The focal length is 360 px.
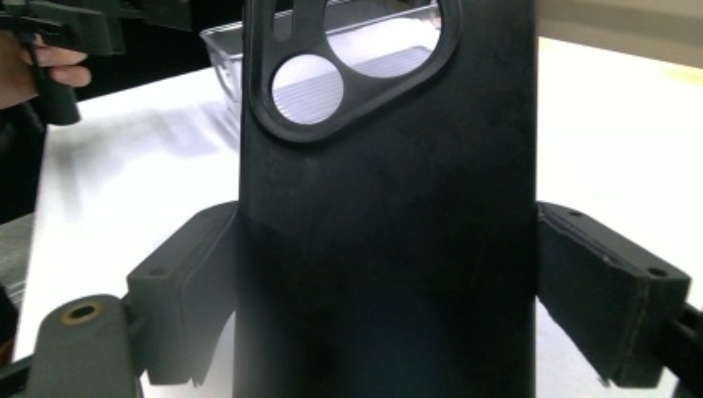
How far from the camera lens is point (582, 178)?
0.759ft

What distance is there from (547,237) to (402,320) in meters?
0.036

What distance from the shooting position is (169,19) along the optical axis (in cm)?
28.5

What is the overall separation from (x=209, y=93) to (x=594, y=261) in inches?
16.37

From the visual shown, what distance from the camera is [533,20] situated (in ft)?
0.253

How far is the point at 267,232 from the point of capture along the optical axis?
3.05 inches

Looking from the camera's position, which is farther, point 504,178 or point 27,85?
point 27,85

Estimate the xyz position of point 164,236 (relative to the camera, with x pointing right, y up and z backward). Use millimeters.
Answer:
(-118, -24, -228)

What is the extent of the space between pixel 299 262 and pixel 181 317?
0.024m

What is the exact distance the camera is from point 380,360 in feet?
0.255

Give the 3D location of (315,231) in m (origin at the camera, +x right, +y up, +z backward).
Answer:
(-0.007, -0.007, -0.076)

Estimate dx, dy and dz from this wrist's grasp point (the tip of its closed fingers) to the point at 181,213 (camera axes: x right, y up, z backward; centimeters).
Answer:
(-12.4, -0.3, -13.2)

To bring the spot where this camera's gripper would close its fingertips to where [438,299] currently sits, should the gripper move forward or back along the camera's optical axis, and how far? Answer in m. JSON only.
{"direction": "back", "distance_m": 0.035}

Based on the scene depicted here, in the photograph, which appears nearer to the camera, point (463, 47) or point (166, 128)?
point (463, 47)

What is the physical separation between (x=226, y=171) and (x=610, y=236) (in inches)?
10.00

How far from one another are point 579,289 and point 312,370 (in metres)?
0.058

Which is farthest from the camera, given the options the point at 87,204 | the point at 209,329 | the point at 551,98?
the point at 551,98

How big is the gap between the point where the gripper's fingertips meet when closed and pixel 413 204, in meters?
0.037

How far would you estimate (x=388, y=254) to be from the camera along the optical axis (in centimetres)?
7.7

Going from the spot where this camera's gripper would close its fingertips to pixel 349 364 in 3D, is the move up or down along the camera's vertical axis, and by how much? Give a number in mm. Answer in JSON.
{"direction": "down", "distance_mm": 29}

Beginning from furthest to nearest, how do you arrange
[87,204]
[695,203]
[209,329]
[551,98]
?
1. [551,98]
2. [87,204]
3. [695,203]
4. [209,329]

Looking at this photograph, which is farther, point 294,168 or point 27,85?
point 27,85

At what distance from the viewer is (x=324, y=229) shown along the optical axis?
7.6cm

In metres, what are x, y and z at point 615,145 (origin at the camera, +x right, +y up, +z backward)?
(0.188, 0.038, -0.254)

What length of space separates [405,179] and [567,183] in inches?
7.87

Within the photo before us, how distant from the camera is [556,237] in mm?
76

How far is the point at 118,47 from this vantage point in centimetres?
27.6
